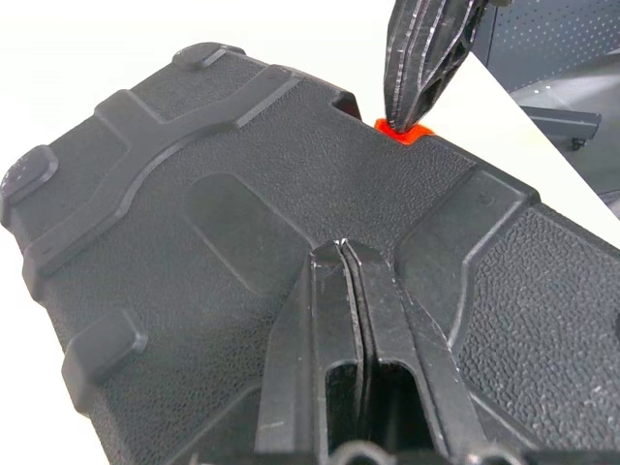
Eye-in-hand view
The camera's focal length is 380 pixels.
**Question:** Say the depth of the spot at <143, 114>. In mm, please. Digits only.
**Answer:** 171

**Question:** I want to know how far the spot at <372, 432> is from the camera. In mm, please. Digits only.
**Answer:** 64

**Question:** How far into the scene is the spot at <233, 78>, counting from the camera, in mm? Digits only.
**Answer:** 172

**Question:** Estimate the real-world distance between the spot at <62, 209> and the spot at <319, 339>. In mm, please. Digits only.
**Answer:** 134

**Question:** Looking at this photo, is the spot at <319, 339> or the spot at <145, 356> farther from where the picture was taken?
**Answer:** spot at <145, 356>

